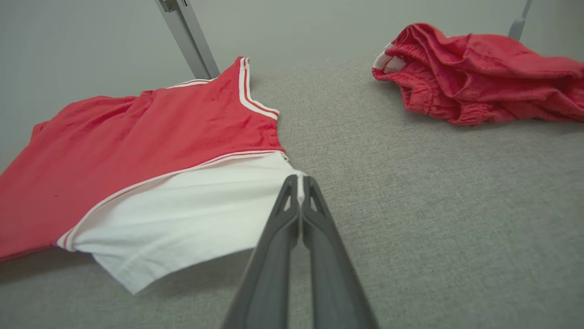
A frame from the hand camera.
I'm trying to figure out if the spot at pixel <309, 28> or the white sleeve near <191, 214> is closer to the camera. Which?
white sleeve near <191, 214>
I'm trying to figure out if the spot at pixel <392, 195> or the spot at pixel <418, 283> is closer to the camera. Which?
spot at pixel <418, 283>
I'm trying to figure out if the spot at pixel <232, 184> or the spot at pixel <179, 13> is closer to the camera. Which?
spot at pixel <232, 184>
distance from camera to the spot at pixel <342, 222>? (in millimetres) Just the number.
150
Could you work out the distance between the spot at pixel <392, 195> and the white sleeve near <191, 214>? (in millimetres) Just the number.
139
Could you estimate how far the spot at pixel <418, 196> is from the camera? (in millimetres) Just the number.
153
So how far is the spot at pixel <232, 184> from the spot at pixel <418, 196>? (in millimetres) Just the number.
130
